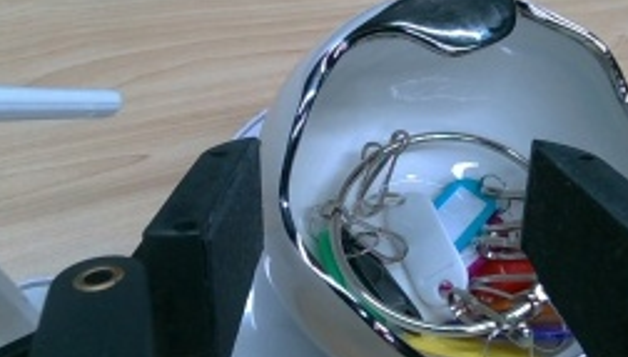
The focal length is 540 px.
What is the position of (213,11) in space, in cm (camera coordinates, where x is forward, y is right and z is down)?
(31.4, -5.9, -9.8)

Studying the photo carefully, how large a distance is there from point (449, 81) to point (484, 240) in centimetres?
6.5

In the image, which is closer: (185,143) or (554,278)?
(554,278)

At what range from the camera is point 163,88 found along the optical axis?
27.9 centimetres

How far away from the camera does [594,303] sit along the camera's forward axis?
3.12 inches

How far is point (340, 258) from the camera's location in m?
0.199

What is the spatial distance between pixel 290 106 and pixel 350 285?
0.075 m

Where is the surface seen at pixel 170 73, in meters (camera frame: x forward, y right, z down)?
(0.285, -0.075, -0.055)

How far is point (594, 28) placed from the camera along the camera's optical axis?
0.344m

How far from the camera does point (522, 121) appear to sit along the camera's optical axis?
0.214m

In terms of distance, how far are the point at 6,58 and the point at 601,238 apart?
0.292 m

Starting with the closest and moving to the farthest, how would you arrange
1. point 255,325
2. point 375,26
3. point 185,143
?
point 375,26 → point 255,325 → point 185,143

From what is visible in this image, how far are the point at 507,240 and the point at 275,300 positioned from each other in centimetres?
9.2

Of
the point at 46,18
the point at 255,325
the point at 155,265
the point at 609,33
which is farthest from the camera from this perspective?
the point at 609,33

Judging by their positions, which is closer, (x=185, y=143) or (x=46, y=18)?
(x=185, y=143)

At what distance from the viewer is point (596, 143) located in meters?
0.191

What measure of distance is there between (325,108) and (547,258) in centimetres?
12.7

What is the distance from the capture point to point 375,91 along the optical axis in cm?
21.4

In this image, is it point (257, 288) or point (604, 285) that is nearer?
point (604, 285)

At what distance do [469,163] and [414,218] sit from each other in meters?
0.037

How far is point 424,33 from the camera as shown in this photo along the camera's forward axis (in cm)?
14.9

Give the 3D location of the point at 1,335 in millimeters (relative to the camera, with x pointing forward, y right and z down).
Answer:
(157, -87, 44)

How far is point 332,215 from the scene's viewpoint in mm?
209
